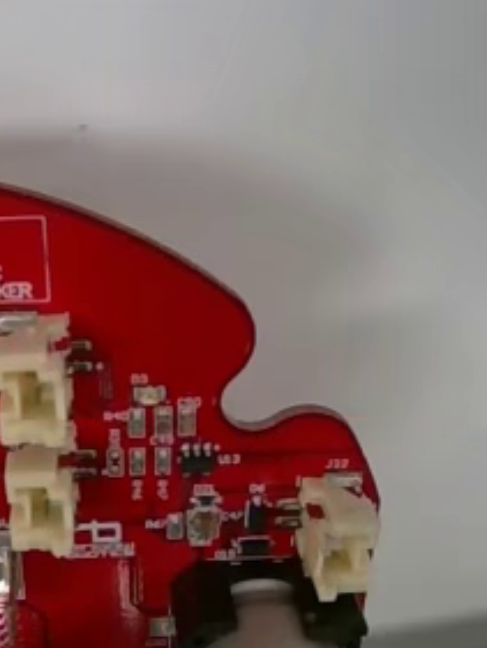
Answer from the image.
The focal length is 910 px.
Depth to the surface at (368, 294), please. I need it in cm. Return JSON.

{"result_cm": 11.4}

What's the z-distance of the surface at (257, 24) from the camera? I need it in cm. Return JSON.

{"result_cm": 9.7}

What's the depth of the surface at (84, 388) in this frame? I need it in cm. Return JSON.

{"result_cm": 8.9}

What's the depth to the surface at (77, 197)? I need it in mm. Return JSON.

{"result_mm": 100}

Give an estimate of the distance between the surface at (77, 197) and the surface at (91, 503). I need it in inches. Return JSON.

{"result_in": 1.3}

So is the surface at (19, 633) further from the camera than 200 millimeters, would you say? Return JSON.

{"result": false}

